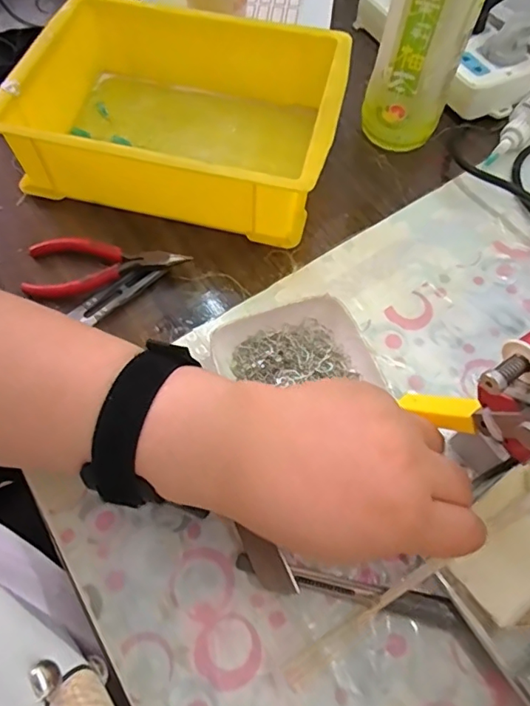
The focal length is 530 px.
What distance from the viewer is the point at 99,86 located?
476mm

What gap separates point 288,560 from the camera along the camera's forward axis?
0.996 feet

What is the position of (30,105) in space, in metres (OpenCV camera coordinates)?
(-0.178, -0.188, 0.385)

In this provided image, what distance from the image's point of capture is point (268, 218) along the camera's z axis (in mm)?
384

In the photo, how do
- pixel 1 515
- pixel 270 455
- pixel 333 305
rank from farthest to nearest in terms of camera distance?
pixel 1 515
pixel 333 305
pixel 270 455

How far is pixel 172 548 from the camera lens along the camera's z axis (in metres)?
0.309

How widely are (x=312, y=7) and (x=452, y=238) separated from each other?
1.017ft

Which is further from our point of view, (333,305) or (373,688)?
(333,305)

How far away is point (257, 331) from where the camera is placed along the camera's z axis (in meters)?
0.360

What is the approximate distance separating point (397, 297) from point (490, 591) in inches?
7.65

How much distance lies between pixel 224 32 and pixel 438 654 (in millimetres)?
462

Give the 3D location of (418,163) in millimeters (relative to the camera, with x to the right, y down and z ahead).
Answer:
(133, -166, 456)

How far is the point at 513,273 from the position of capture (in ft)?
1.319

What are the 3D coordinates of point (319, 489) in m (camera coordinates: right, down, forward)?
(0.022, 0.055, 0.223)

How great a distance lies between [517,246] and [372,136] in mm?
154

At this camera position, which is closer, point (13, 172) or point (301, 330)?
point (301, 330)

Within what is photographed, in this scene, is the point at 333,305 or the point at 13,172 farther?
the point at 13,172

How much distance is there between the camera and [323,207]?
42.7 centimetres

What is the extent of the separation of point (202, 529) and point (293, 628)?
0.071m

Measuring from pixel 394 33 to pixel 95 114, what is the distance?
10.35 inches

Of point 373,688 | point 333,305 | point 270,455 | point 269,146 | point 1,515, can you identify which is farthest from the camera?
point 269,146

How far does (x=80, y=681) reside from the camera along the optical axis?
0.221m

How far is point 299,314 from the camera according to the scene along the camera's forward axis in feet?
1.193
